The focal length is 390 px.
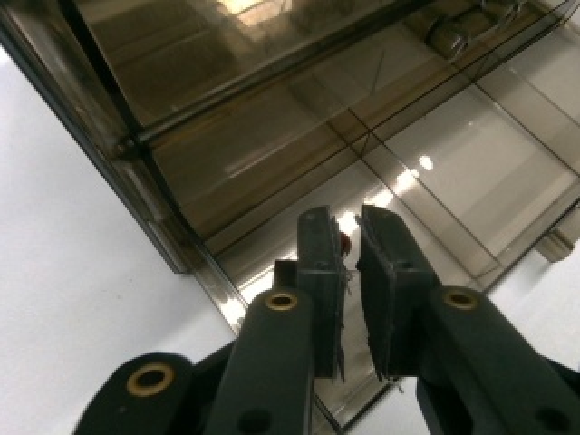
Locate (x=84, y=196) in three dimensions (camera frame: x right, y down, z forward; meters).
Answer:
(-0.078, -0.008, 0.152)

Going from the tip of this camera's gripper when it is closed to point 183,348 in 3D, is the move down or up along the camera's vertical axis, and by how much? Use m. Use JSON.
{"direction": "down", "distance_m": 0.035}

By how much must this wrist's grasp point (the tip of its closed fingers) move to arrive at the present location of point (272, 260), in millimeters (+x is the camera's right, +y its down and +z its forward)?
(-20, 8, 27)

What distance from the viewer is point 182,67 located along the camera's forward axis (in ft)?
0.242

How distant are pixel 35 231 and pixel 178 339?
2.66 inches

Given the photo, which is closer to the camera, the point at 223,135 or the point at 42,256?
the point at 223,135

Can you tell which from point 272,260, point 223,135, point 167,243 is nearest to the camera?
point 223,135

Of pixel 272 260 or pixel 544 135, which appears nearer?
pixel 272 260

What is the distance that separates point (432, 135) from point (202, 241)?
10.8 centimetres

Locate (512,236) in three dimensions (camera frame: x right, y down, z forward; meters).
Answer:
(0.086, 0.007, 0.149)

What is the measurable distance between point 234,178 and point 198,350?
0.190ft

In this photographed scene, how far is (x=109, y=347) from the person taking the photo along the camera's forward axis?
0.423 ft

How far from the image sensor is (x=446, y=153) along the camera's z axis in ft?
0.535

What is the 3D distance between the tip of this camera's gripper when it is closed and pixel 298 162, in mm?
37

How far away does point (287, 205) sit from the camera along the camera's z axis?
0.488 feet

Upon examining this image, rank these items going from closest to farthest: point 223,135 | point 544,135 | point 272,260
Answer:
point 223,135
point 272,260
point 544,135

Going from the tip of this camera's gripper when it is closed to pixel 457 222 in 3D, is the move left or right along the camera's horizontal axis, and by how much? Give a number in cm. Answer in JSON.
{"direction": "right", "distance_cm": 5.1}

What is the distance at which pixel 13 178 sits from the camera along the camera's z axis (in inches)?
6.07

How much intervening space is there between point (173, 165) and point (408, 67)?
0.084m

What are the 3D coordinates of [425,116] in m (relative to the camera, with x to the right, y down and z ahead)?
(0.059, -0.044, 0.171)

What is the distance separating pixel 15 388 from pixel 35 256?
0.142ft

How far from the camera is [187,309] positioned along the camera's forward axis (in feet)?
0.441

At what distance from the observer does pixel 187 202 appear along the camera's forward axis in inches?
4.20

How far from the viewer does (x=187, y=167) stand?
0.313ft

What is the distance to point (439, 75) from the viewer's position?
16.0cm

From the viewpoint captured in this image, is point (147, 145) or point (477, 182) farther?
point (477, 182)
